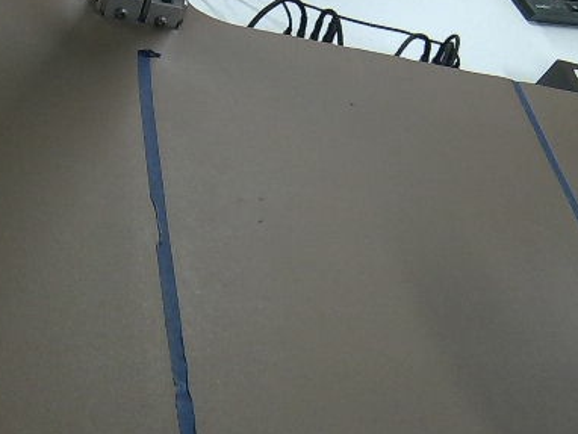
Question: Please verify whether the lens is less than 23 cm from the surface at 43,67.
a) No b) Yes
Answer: a

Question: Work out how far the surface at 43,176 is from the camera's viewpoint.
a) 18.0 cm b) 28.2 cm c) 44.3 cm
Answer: c

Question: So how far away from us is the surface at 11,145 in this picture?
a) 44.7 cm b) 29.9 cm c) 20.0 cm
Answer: a

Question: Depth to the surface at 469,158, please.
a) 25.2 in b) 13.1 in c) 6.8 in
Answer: a

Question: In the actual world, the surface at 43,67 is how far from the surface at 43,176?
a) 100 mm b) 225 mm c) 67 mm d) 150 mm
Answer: a

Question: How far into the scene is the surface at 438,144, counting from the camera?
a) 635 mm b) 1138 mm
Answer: a

